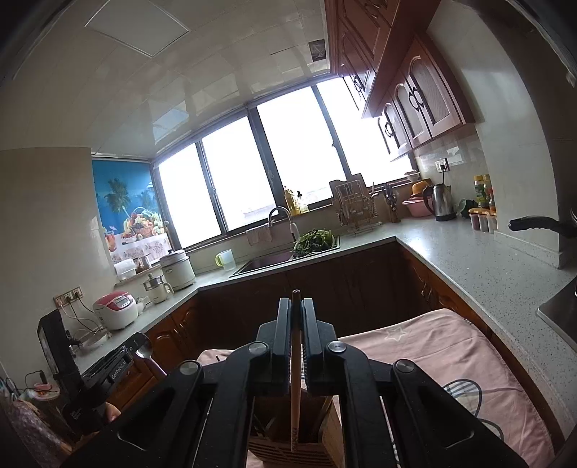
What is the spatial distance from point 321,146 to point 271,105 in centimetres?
68.6

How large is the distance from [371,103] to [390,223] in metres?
0.918

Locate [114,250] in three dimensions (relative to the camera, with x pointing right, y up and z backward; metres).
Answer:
(-1.594, -0.033, -1.503)

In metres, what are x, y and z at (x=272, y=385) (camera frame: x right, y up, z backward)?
(-0.007, -0.049, -0.068)

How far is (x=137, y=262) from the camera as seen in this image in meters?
1.641

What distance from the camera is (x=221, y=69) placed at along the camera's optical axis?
1189 mm

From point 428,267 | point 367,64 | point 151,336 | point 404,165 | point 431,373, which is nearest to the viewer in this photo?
point 431,373

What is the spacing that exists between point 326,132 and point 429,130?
1.223 metres

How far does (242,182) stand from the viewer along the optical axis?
83.60 inches

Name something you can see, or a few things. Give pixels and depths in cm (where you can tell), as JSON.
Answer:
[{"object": "black pan handle", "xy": [534, 223]}, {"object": "pink tablecloth", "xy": [433, 346], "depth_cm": 39.6}, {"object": "wooden chopstick", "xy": [295, 396]}, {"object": "wooden utensil holder", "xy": [274, 443]}, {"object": "metal spoon", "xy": [144, 348], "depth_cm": 23.4}, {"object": "grey counter", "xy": [469, 259], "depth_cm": 58.7}]

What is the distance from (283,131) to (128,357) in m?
2.158

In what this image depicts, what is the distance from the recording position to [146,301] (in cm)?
144.5

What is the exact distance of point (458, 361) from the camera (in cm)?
31.0

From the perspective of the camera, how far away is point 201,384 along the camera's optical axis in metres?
0.062

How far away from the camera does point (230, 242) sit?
2057 millimetres

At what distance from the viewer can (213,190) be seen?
2.175 metres

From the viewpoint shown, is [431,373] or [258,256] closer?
[431,373]

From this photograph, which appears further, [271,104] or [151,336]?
[271,104]
